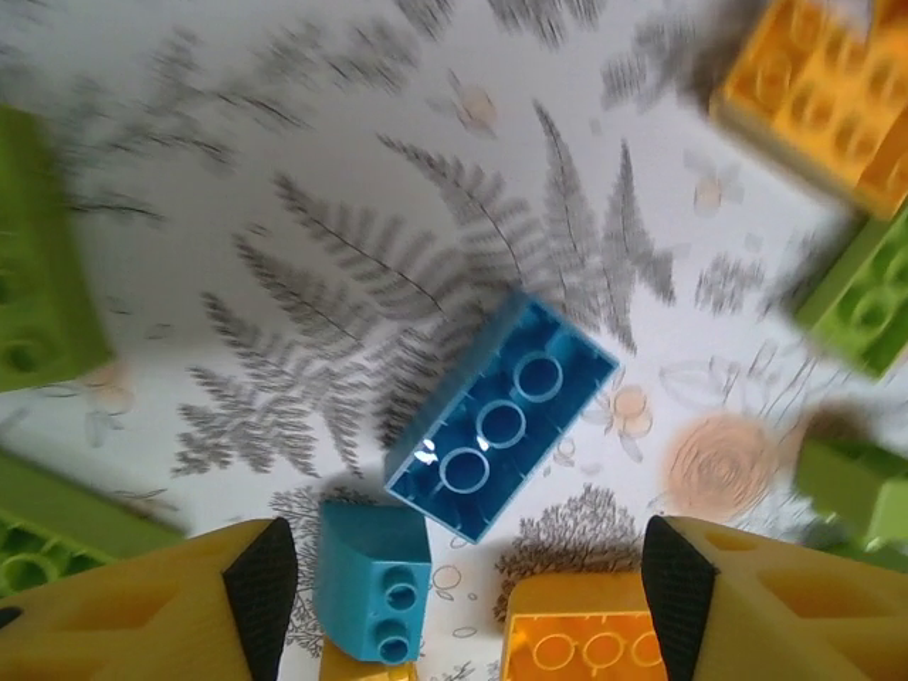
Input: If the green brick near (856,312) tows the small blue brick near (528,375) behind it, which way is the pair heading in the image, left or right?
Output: Right
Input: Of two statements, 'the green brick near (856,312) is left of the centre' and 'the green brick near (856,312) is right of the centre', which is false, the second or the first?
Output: The first
